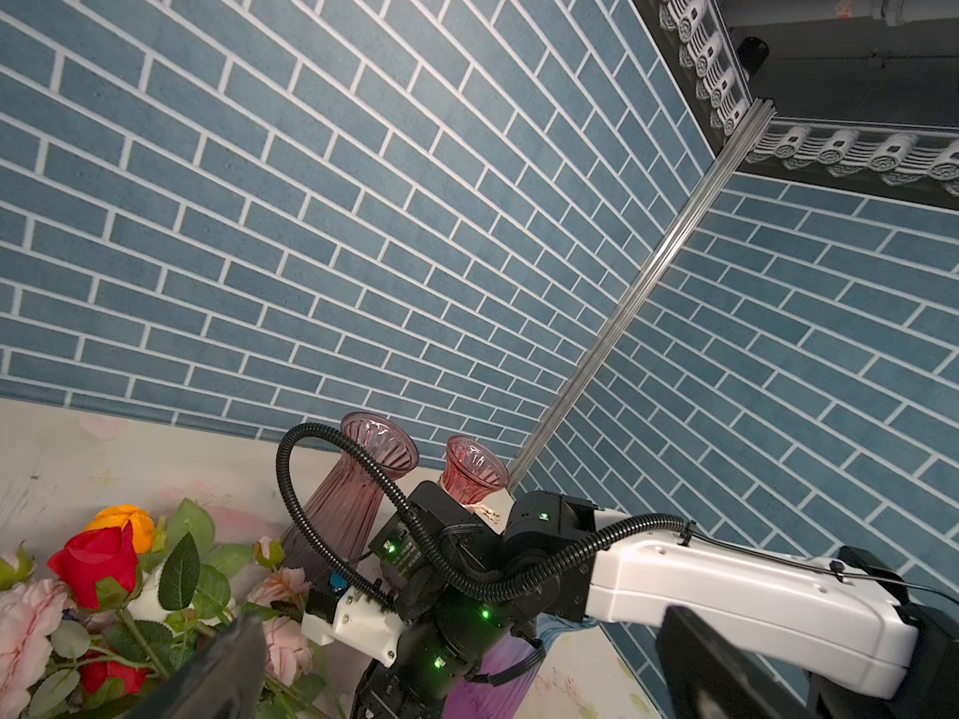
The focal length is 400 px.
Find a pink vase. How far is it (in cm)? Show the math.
Pixel: (473, 475)
Edge pixels: (446, 453), (492, 491)
Size in the image = √((492 - 446)² + (491 - 453)²) = 60 px
Real size ≈ 7.5 cm
Distance = focal length · real size / size in the image = 400 · 7.5 / 60 = 50.0 cm
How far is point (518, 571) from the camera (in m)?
0.26
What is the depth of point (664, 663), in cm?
9.1
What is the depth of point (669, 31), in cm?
65.7
